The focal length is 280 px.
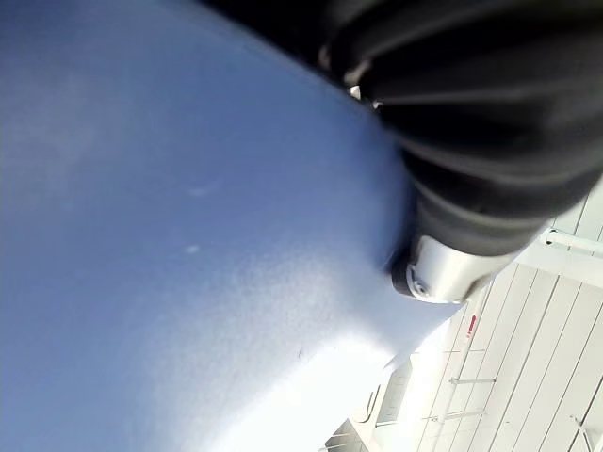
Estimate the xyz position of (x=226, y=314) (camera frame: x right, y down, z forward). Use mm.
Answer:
(-24, 23, 81)

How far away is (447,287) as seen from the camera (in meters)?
0.09

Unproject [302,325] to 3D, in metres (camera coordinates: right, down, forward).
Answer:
(-0.003, 0.032, 0.101)

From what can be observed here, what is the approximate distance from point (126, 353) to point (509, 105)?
0.10 m

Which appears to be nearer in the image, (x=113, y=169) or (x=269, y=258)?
(x=113, y=169)

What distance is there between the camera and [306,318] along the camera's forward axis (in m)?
0.10

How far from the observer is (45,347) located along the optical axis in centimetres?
6.2

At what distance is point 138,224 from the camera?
0.06m

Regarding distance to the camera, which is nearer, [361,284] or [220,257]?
[220,257]

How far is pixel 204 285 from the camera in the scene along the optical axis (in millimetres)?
72

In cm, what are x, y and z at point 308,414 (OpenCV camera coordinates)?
(-0.1, 8.4, 13.2)

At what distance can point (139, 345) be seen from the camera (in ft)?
0.24

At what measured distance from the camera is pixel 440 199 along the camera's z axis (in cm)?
7.2

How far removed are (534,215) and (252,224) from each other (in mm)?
67

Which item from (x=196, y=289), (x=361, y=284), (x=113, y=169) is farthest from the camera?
(x=361, y=284)

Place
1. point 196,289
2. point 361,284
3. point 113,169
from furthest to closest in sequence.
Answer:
point 361,284, point 196,289, point 113,169

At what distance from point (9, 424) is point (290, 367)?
7.8 centimetres

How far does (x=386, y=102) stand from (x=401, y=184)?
0.03 m

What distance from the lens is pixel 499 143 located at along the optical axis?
5.3 centimetres

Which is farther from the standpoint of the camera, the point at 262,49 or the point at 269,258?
the point at 269,258

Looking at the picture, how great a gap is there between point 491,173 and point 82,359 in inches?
4.00

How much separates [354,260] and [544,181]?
5.2cm

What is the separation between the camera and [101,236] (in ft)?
0.18
